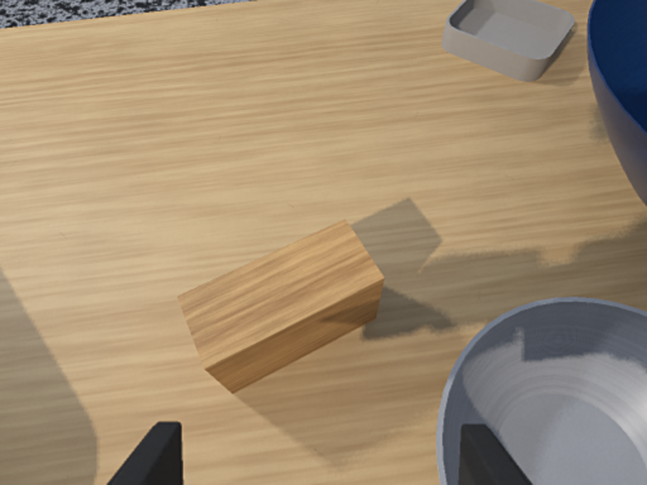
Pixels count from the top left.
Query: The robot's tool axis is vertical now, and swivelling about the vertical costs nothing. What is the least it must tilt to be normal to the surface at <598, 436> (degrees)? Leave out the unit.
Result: 0
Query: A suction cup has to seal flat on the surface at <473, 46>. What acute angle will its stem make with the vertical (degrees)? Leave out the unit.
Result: 89
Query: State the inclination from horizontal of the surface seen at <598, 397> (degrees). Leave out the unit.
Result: 35
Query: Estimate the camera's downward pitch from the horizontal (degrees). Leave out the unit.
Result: 60
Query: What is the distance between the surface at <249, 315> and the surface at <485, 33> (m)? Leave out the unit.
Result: 0.327
